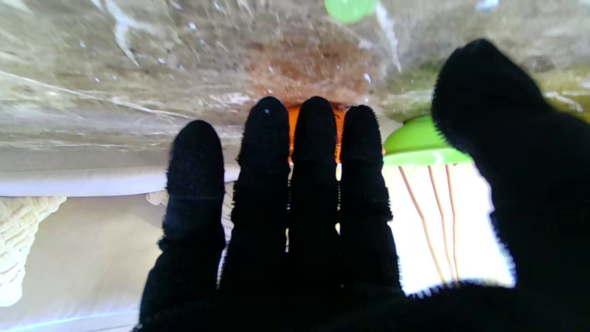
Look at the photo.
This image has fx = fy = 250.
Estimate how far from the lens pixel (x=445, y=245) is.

About 0.713 metres.

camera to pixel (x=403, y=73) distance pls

About 0.177 metres.

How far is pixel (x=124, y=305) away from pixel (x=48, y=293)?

About 0.117 metres.

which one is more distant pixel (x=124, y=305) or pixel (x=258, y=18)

Pixel (x=124, y=305).

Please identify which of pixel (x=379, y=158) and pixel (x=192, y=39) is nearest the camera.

Pixel (x=379, y=158).

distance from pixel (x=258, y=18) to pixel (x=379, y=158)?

About 0.088 metres.

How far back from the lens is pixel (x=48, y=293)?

About 0.396 metres.

